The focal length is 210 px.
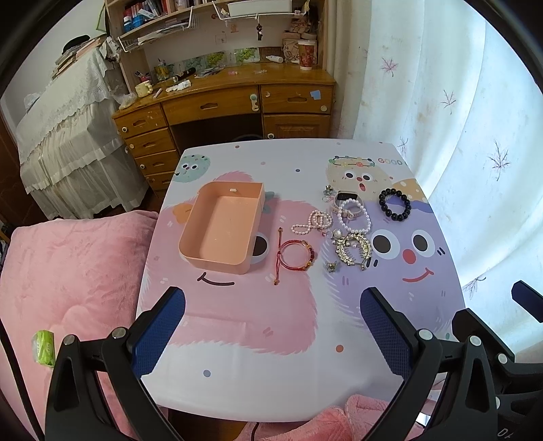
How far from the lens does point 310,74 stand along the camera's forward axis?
2.600 ft

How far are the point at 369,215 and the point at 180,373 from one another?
18.66 inches

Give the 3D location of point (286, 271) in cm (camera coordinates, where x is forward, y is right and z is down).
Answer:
(35.8, 2.8, 7.1)

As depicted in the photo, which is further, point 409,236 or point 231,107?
point 231,107

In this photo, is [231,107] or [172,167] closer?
[231,107]

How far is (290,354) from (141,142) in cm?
126.0

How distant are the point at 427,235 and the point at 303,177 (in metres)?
0.325

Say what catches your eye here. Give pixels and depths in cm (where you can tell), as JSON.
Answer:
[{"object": "wooden desk", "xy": [223, 101], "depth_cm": 83.0}, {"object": "white curtain", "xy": [459, 119]}, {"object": "black bead bracelet", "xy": [394, 205]}, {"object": "empty peach box", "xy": [222, 228], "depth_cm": 41.2}, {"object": "small pearl strand", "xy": [313, 222]}, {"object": "table", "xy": [237, 339], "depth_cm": 29.8}]

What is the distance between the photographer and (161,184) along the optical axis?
50.28 inches

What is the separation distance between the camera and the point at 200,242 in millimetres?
394

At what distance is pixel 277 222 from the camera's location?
414 millimetres

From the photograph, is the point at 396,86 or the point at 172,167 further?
the point at 172,167

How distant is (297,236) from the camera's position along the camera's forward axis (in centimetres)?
39.3

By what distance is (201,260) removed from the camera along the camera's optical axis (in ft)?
1.092

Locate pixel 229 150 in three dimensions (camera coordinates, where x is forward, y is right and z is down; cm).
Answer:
(55.7, -11.5, -22.7)

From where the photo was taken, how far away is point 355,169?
489mm

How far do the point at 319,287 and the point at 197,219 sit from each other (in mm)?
265

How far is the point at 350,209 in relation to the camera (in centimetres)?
42.1
